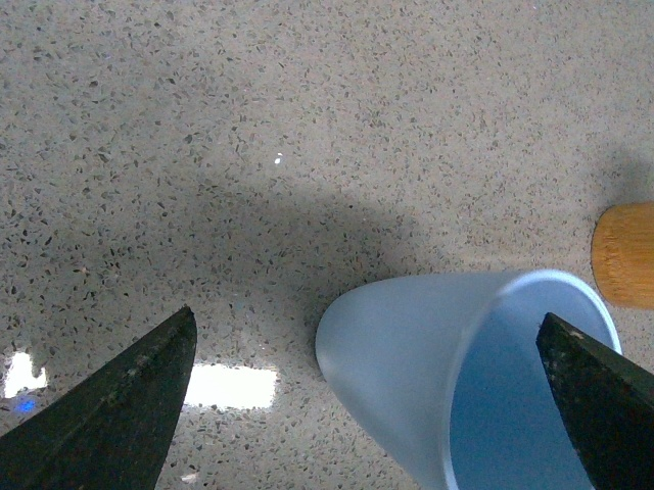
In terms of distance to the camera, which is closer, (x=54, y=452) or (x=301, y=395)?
(x=54, y=452)

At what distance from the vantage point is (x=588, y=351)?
0.273 ft

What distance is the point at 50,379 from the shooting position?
144 mm

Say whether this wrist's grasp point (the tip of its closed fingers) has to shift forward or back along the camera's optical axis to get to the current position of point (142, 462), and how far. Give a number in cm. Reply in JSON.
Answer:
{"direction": "back", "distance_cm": 2.3}

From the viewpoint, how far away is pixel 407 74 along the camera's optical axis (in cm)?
22.1

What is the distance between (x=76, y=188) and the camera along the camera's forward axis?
0.489 feet

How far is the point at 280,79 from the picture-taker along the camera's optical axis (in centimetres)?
18.7

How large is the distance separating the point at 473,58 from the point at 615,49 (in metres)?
0.164

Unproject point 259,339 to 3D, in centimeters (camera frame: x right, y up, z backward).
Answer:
(-3.0, -3.9, -18.0)

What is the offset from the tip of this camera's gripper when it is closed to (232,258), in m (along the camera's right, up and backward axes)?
(-0.049, 0.018, -0.074)

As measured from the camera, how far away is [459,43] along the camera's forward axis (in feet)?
0.787

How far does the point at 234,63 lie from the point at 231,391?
0.467 ft

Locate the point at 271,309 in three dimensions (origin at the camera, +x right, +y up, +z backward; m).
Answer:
(-0.025, -0.026, -0.183)

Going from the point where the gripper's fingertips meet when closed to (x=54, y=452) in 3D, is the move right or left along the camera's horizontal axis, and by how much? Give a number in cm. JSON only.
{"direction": "left", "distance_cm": 4.8}

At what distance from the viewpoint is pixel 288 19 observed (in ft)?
0.624

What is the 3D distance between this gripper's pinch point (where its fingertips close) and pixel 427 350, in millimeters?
18

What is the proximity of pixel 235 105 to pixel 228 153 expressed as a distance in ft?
0.071

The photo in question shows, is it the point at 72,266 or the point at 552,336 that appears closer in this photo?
the point at 552,336

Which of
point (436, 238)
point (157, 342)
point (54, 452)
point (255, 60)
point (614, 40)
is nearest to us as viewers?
point (54, 452)

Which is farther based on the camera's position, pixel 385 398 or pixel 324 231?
pixel 324 231

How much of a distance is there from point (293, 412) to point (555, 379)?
0.123 metres

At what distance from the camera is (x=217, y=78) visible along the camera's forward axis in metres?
0.174

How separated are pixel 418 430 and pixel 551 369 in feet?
0.115

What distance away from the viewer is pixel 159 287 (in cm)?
16.2

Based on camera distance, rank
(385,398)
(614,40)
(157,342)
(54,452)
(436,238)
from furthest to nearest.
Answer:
(614,40), (436,238), (385,398), (157,342), (54,452)

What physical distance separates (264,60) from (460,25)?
5.17 inches

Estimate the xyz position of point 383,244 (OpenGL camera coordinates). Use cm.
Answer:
(3.0, 0.3, -21.1)
